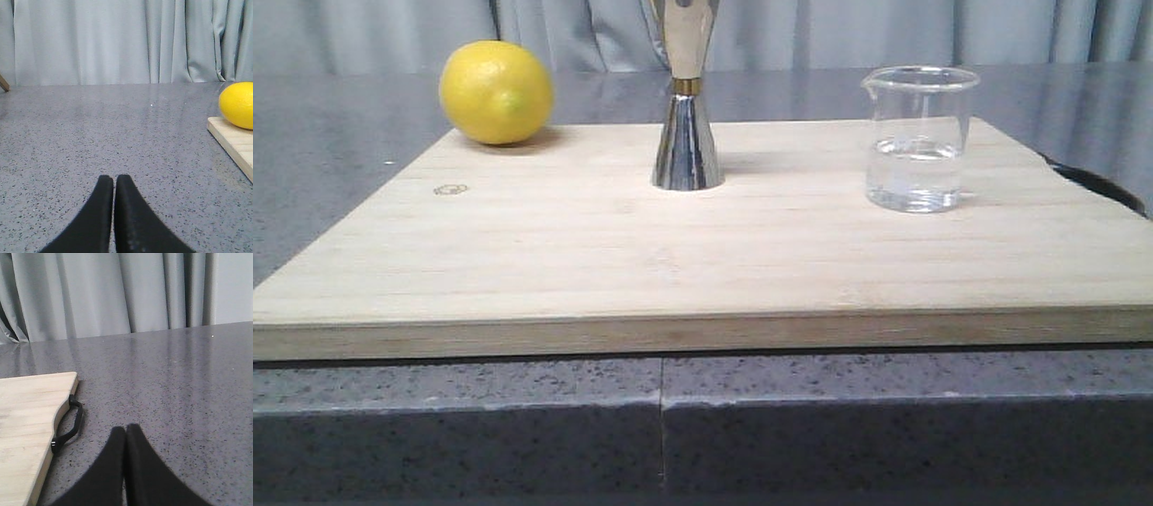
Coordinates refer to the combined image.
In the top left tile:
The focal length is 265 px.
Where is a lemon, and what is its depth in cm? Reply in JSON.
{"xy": [251, 105], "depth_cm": 34.4}
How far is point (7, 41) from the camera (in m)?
0.706
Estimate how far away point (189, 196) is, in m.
0.271
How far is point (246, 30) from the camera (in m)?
0.689
